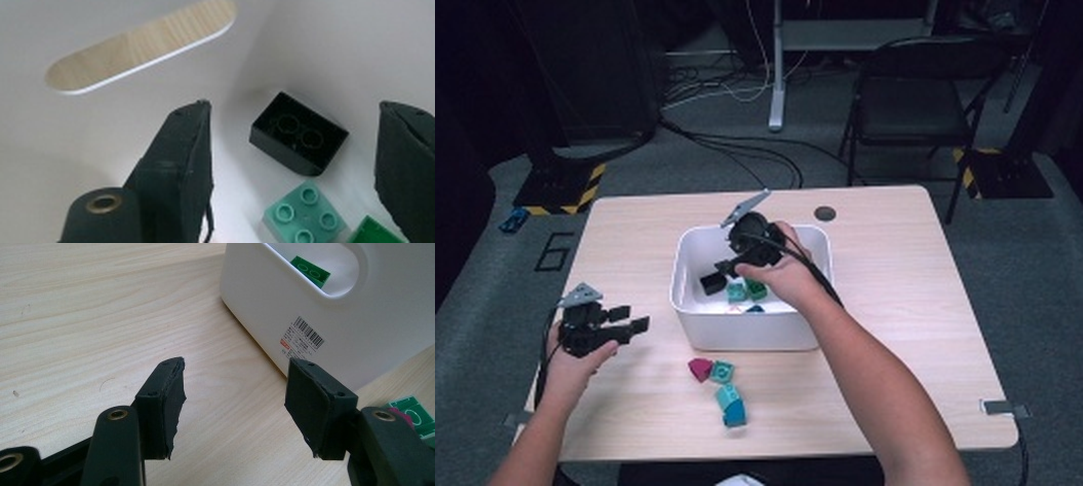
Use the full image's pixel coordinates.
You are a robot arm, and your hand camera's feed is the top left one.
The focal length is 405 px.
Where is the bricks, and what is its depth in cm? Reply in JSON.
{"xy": [305, 223], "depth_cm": 20.6}
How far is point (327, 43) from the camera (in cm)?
19.1
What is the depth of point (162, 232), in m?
0.073
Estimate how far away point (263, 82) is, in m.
0.235
